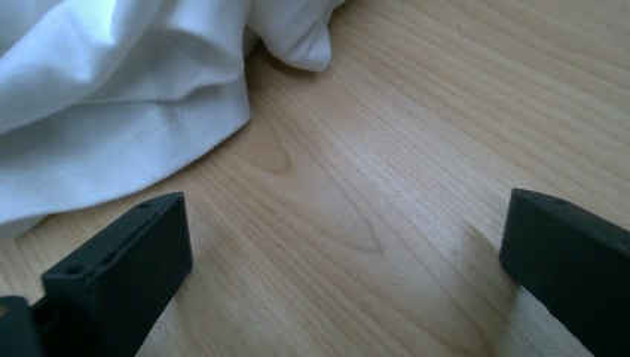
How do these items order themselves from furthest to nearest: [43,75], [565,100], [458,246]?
[565,100], [458,246], [43,75]

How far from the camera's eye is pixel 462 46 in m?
0.137

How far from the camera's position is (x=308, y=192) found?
4.24 inches

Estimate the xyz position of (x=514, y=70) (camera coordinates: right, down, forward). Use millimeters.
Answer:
(82, -44, 131)

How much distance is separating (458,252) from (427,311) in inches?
0.82

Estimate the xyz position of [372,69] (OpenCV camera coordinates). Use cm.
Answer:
(2.4, -4.4, 13.1)

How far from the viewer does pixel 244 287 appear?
0.309 ft

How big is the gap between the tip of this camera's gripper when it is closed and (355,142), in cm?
2.1

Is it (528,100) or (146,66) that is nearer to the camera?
(146,66)

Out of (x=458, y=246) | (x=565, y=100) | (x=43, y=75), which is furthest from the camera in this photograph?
(x=565, y=100)

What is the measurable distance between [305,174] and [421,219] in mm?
41

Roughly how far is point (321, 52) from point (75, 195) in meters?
0.098

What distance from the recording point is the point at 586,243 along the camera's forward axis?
0.200 ft

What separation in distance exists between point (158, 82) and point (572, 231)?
111mm

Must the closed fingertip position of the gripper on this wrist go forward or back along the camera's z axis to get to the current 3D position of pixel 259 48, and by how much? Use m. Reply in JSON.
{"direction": "forward", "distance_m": 0.024}

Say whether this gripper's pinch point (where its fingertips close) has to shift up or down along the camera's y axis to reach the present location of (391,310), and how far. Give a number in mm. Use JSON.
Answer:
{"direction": "down", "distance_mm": 31}

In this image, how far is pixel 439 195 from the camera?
0.351 ft

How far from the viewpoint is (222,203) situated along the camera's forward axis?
0.348ft

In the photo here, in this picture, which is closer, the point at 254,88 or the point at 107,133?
the point at 107,133

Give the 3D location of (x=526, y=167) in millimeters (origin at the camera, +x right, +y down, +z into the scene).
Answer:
(74, -4, 112)

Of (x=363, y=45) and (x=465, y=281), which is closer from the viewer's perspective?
(x=465, y=281)

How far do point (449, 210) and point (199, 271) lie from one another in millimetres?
81

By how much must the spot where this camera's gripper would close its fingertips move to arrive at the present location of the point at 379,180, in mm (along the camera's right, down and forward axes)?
(13, -6, -3)

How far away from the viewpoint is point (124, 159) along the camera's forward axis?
104 mm

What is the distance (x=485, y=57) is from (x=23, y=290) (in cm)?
17.9

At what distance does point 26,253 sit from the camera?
0.099 m

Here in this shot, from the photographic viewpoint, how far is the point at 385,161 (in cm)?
11.3
